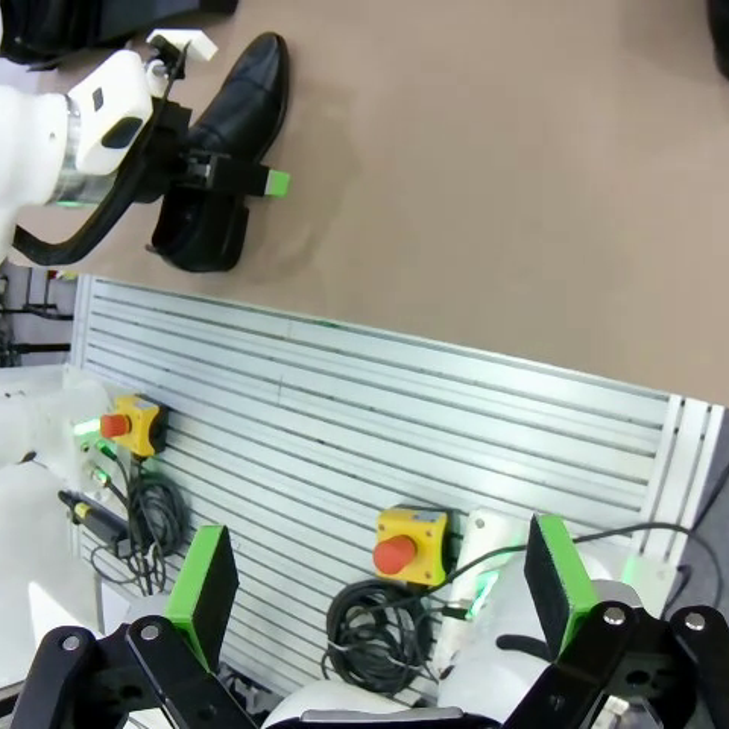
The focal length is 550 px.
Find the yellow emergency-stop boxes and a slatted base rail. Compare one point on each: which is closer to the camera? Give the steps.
Yellow emergency-stop boxes: pixel (406, 542), depth ≈ 57.4 cm
Slatted base rail: pixel (388, 394), depth ≈ 65.9 cm
Compare the depths: 57.4 < 65.9
Closer to the camera: yellow emergency-stop boxes
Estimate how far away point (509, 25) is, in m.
0.420
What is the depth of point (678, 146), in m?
0.369
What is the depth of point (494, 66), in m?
0.432
